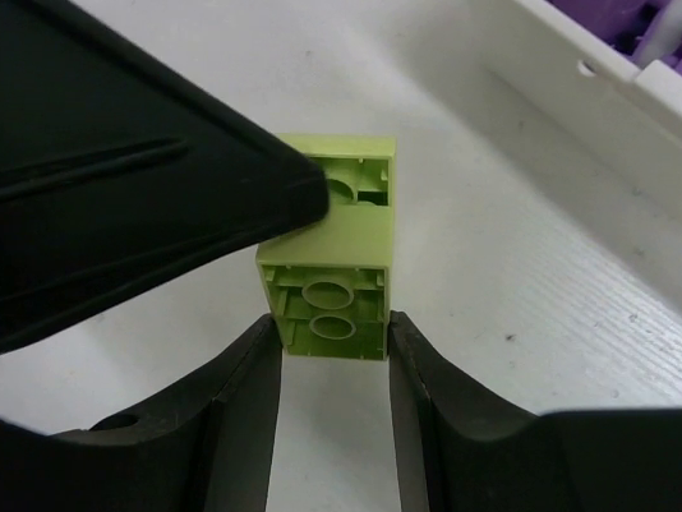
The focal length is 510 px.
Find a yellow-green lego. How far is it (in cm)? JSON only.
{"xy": [327, 271], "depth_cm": 11.9}
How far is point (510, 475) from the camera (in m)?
0.043
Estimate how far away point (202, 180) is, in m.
0.100
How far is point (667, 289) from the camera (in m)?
0.155
